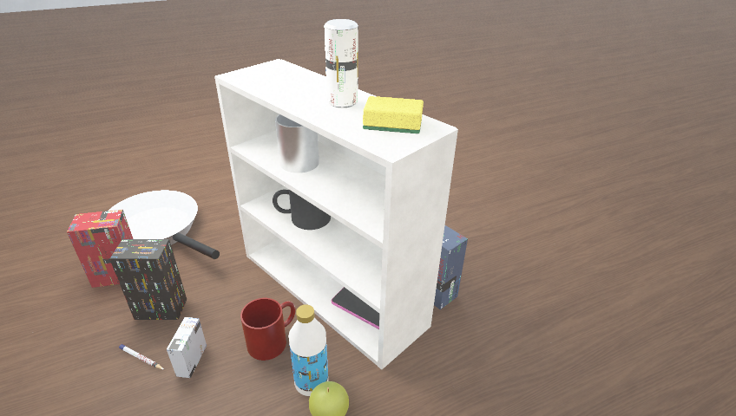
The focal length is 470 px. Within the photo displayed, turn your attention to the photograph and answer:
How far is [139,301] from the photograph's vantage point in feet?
3.22

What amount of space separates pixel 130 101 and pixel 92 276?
3.708 ft

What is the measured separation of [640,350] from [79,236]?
47.14 inches

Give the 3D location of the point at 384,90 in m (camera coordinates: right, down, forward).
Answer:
(0.072, -0.524, 2.104)

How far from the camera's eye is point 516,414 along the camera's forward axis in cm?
84.9

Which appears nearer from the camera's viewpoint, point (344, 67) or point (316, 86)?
point (344, 67)

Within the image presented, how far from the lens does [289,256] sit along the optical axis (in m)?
1.17

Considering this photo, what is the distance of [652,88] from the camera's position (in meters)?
2.17

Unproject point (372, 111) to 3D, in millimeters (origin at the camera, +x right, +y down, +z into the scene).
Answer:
(7, -147, 717)

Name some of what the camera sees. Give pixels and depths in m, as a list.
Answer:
- sponge (392, 114): 0.714 m
- mug (267, 336): 0.898 m
- box (149, 278): 0.944 m

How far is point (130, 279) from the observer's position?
37.19 inches

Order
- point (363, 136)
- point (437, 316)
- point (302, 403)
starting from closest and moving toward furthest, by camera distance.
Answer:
1. point (363, 136)
2. point (302, 403)
3. point (437, 316)

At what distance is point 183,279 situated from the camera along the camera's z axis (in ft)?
3.66

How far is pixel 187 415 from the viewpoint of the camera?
83.8 cm

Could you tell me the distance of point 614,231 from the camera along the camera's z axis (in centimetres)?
129.1

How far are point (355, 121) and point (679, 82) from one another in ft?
7.07

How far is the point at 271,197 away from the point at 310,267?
193mm

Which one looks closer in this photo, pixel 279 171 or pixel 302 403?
pixel 302 403
